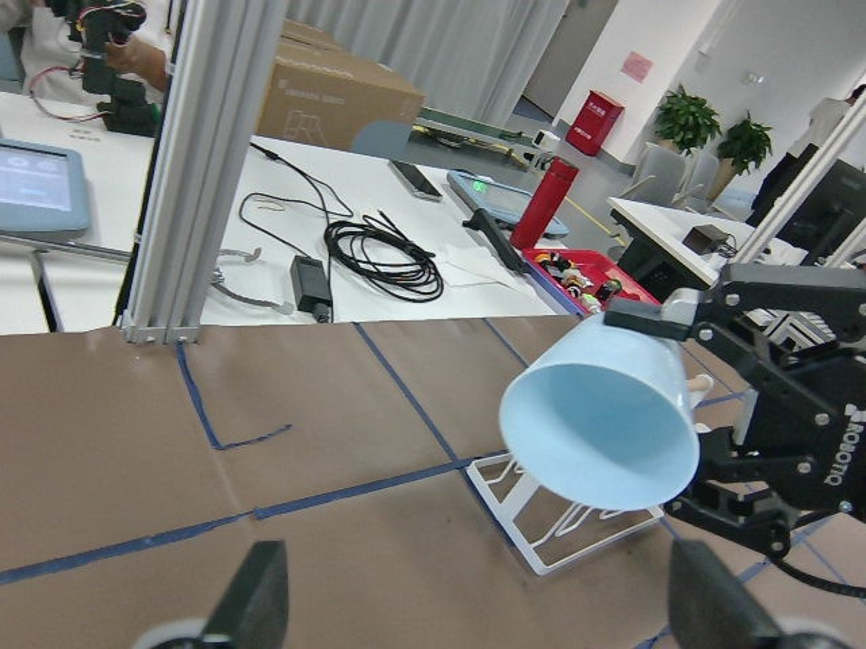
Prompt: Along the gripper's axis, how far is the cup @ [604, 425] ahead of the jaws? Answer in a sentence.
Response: For the fingertips to be even with the cup @ [604, 425], the arm must advance 8 inches.

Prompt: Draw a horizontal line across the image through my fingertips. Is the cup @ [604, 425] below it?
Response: No.

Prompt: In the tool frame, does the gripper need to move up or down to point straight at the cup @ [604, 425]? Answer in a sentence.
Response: To aim directly at the cup @ [604, 425], the end effector must shift, in its own frame, down.

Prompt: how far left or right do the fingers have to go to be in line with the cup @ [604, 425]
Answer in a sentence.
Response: Taken left-right from the claw, the cup @ [604, 425] is located 3 inches to the right.

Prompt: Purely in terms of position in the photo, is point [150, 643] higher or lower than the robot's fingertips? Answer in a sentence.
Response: Point [150, 643] is lower in the photo.

